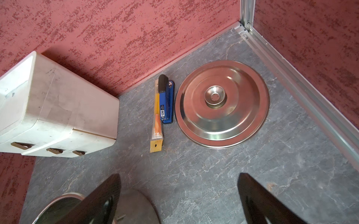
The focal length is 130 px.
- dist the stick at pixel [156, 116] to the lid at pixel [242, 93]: 26.7 cm
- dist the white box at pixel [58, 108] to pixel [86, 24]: 23.1 cm
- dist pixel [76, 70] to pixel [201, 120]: 47.3 cm
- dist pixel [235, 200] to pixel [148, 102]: 38.2 cm
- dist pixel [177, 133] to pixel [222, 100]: 16.0 cm
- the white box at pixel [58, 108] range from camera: 33.5 cm
